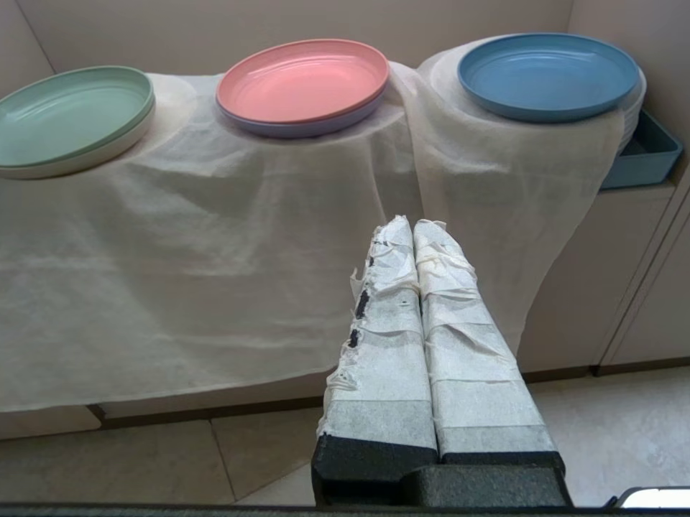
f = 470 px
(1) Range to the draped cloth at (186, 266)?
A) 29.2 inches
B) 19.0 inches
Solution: B) 19.0 inches
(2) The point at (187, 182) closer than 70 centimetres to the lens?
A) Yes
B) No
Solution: A) Yes
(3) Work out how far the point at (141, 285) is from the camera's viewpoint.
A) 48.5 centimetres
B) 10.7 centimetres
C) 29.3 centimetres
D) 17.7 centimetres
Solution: A) 48.5 centimetres
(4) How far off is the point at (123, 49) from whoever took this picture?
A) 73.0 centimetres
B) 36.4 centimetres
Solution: A) 73.0 centimetres
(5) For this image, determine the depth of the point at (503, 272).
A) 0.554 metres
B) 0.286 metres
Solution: A) 0.554 metres
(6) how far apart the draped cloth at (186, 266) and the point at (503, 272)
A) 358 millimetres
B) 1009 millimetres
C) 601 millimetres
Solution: A) 358 millimetres
